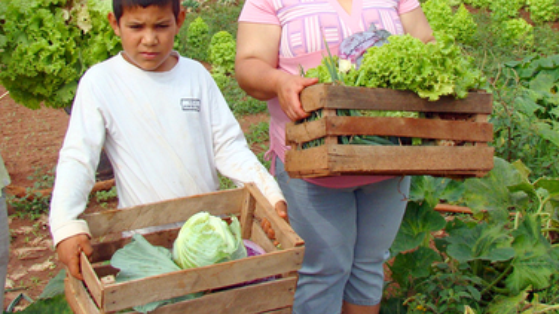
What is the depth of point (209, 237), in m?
1.839
